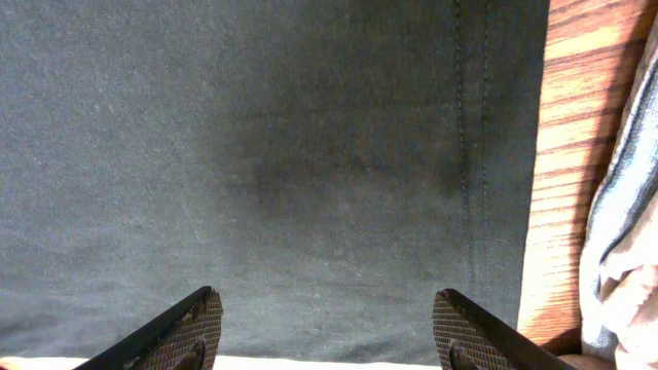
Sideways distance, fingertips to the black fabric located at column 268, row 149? left: 0.7 inches
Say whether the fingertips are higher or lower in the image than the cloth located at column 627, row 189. lower
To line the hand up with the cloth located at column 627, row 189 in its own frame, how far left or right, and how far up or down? right: 3.1 inches, then up: 1.3 inches
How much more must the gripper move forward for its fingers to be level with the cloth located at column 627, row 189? 0.3 inches
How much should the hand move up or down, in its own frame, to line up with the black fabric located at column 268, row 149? up: 1.4 inches
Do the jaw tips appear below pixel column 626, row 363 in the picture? no
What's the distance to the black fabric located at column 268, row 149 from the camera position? 4.3 inches
